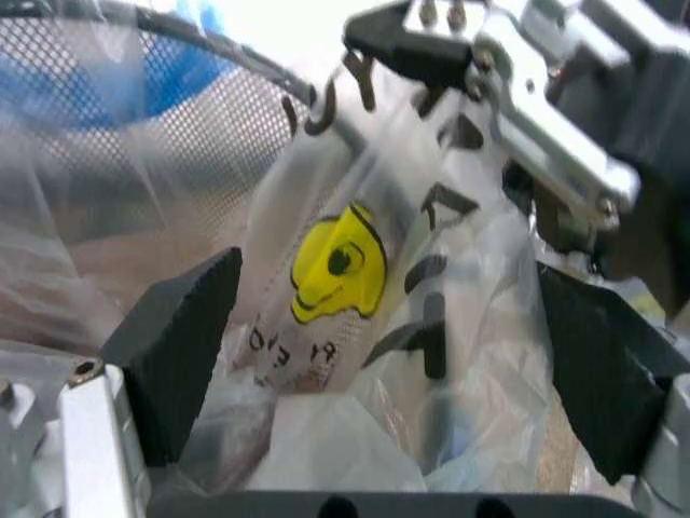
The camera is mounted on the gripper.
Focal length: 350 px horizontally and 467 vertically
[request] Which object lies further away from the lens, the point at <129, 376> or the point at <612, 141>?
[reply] The point at <612, 141>.
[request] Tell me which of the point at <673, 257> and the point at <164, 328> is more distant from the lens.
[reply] The point at <673, 257>.
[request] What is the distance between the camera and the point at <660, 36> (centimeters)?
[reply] 9.7 cm.
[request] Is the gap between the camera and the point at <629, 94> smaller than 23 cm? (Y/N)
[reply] Y.
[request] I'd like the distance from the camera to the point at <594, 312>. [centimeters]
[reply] 8.6 cm.
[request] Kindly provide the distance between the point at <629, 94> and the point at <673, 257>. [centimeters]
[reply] 3.9 cm.
